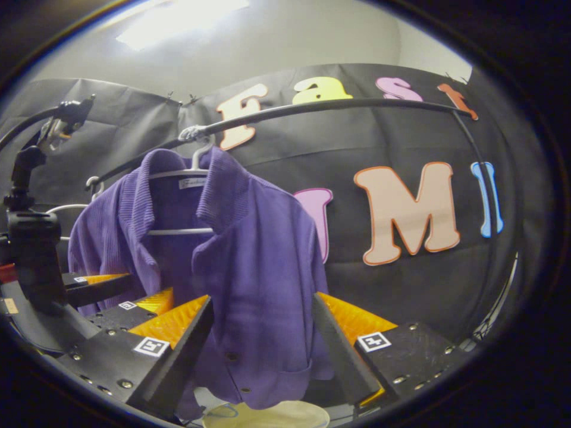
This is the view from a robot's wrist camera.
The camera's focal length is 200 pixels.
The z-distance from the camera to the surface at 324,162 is 0.56 m.
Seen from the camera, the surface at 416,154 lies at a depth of 0.48 m.
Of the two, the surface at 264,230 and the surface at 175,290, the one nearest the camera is the surface at 175,290.
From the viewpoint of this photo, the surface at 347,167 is 0.54 m away.
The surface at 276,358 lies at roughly 0.23 m from the camera.
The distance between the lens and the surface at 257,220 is 0.27 m.
